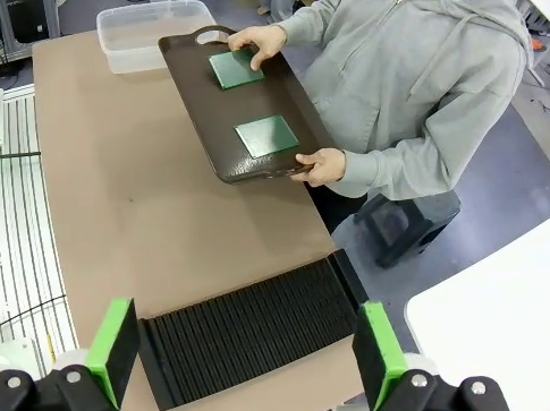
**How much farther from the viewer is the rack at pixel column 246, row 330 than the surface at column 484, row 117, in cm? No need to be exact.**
around 12 centimetres

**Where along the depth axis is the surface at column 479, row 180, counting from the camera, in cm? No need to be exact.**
around 246 centimetres

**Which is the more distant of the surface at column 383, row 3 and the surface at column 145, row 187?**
the surface at column 145, row 187

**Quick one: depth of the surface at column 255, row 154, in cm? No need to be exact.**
around 78 centimetres

